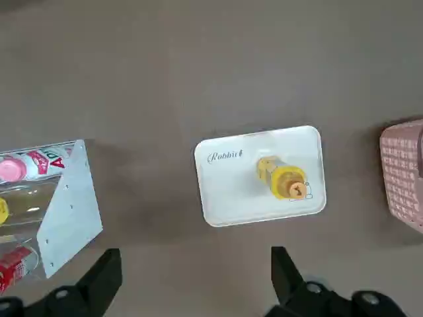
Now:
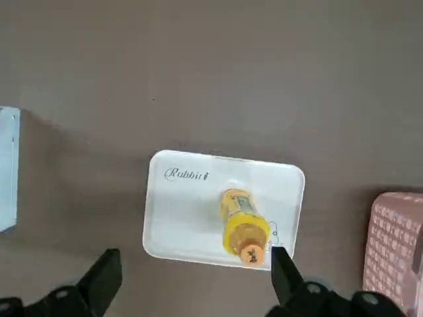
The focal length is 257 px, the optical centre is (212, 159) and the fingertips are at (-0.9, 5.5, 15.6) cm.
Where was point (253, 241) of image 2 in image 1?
[295, 181]
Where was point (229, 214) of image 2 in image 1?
[270, 172]
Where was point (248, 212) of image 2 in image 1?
[284, 165]
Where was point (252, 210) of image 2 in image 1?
[286, 164]
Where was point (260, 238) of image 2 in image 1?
[299, 178]
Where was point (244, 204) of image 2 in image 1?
[278, 163]
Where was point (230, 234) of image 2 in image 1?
[277, 184]
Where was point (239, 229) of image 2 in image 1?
[282, 178]
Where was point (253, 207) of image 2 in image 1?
[286, 163]
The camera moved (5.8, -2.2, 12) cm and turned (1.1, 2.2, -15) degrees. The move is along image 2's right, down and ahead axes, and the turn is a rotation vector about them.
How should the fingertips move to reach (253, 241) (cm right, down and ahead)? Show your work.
Same point in image 1: (295, 181)
Lens distortion: small
With the camera's turn undone = (295, 181) rotated by (-1.1, -2.2, 15) degrees = (275, 205)
Parallax in y = 205 - 241 = -36 px
Pixels from centre = 205 - 159 = 46 px
Depth = (focal length * move down - pixels from centre * move ahead) / parallax = (257 * (-2.2) - 46 * 12) / (-36) = (-565.4 - 552) / (-36) = -1117.4 / (-36) = 31.0 cm
Right of the camera = (x - centre x) * depth / focal length = (253 - 212) * 31.0 / 257 = 4.9 cm
Down from the camera = (y - centre y) * depth / focal length = (241 - 159) * 31.0 / 257 = 9.9 cm
From the fingertips = (right, down, depth) - fingertips = (4.9, 9.9, 31.0) - (-0.9, 5.5, 15.6) = (5.8, 4.4, 15.4) cm
Between the fingers? no
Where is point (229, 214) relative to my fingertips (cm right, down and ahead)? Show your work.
Same point in image 1: (270, 172)
Lens distortion: small
With the camera's turn undone = (270, 172) rotated by (-1.1, -2.2, 15) degrees = (254, 190)
Parallax in x = 254 - 229 = 25 px
Pixels from centre = 254 - 212 = 42 px
Depth = (focal length * move right - pixels from centre * move ahead) / parallax = (257 * 5.8 - 42 * 12) / 25 = (1490.6 - 504) / 25 = 986.6 / 25 = 39.5 cm
Right of the camera = (x - centre x) * depth / focal length = (229 - 212) * 39.5 / 257 = 2.6 cm
Down from the camera = (y - centre y) * depth / focal length = (214 - 159) * 39.5 / 257 = 8.5 cm
From the fingertips = (right, down, depth) - fingertips = (2.6, 8.5, 39.5) - (-0.9, 5.5, 15.6) = (3.5, 3.0, 23.9) cm
Between the fingers? no
